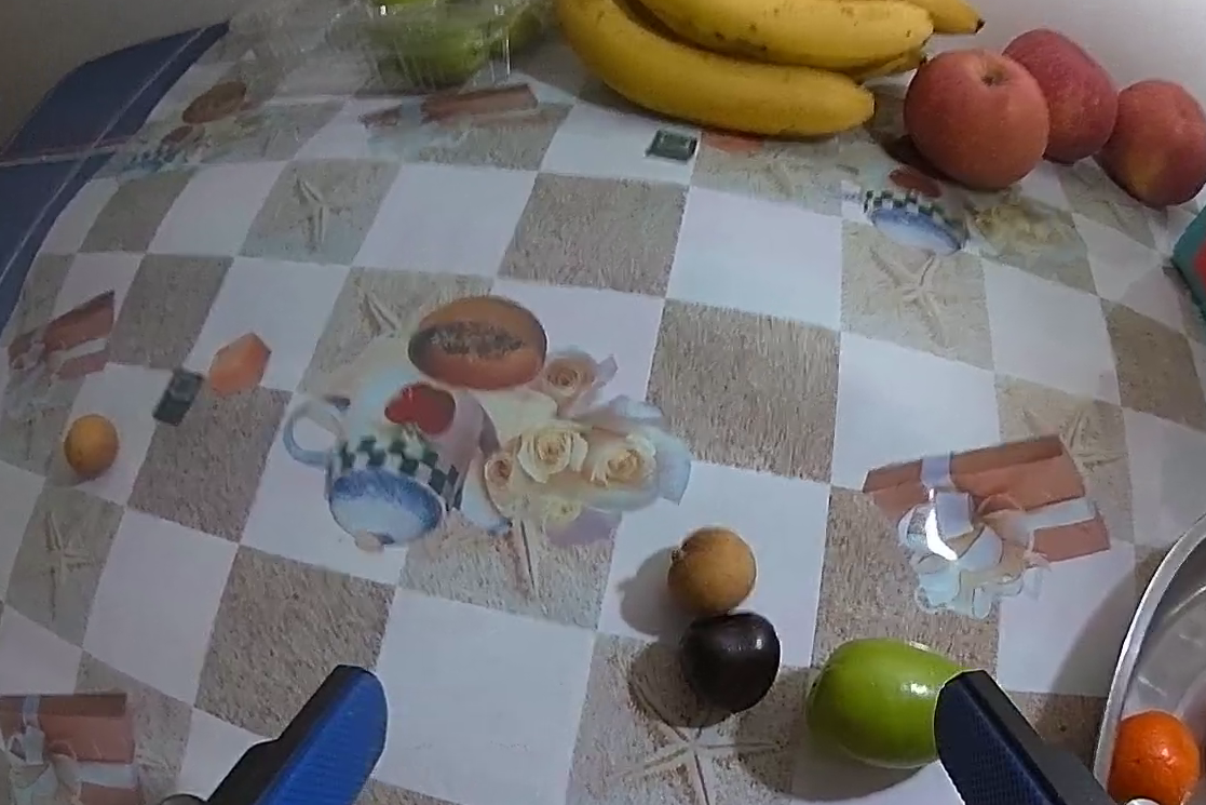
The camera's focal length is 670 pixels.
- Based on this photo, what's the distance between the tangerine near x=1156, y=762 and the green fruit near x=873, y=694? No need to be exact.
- 11 centimeters
